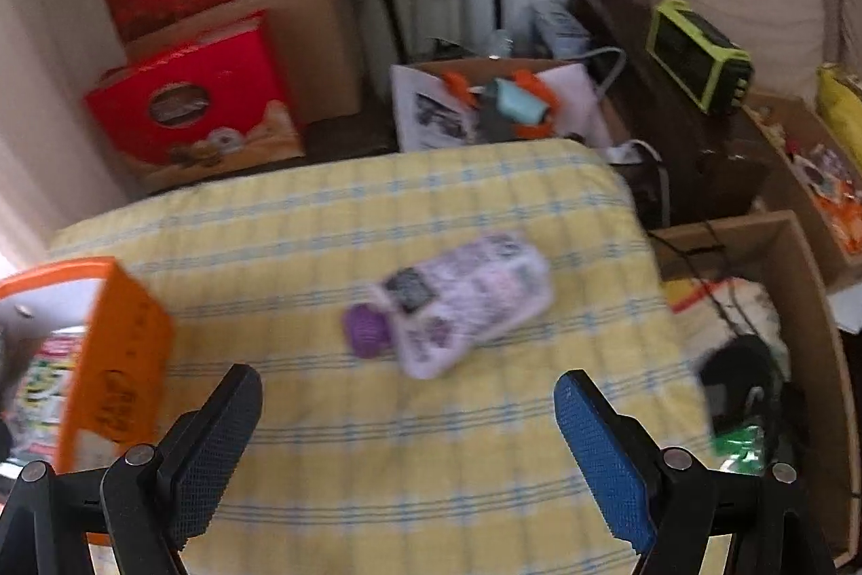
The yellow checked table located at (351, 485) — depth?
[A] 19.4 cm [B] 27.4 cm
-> [A] 19.4 cm
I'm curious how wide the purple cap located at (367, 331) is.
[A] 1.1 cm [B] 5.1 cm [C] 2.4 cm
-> [C] 2.4 cm
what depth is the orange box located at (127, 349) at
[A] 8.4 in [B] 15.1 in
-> [A] 8.4 in
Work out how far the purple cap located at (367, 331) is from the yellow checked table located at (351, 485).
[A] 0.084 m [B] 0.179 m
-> [A] 0.084 m
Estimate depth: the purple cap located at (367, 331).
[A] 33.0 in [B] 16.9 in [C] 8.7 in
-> [C] 8.7 in
